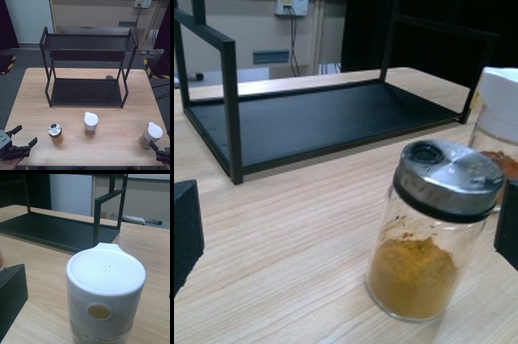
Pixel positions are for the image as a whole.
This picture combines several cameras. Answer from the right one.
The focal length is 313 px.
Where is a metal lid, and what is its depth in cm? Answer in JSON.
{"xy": [448, 178], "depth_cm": 17.6}
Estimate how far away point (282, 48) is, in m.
1.776
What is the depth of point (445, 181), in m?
0.174
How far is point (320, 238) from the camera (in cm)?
29.0
